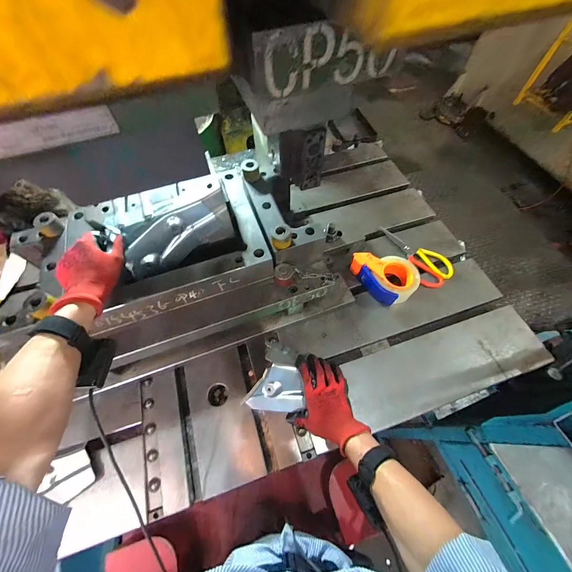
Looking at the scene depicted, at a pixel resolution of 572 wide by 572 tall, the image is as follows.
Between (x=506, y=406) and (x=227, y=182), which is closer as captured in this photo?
(x=227, y=182)

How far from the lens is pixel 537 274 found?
160.7 centimetres

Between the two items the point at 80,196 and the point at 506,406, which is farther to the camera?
the point at 506,406

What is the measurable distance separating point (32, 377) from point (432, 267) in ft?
2.640

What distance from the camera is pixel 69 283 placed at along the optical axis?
0.375 m

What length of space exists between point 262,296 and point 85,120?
0.398 m

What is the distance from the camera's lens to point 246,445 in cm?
52.6

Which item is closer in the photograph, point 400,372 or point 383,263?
point 400,372

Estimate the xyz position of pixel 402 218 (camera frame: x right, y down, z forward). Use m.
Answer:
(0.385, -0.223, 0.861)

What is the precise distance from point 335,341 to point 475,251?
1489mm

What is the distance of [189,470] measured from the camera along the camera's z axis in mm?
523

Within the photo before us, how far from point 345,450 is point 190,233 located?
47.1cm

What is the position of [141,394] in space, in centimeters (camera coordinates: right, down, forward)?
(-32.1, 24.2, 57.5)

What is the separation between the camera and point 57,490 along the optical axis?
489mm

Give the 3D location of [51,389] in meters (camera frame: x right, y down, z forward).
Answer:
(-0.257, 0.113, 0.283)

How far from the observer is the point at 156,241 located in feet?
1.597

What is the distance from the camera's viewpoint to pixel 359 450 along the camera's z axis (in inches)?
15.96

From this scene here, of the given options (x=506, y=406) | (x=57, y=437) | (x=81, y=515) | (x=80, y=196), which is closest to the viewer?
(x=57, y=437)

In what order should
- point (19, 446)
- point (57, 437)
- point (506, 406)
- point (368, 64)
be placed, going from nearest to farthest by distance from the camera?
point (368, 64) → point (19, 446) → point (57, 437) → point (506, 406)

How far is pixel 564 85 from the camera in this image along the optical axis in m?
1.655

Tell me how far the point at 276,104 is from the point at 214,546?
2.505 ft

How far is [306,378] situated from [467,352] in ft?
1.305

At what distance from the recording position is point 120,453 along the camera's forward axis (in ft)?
1.730
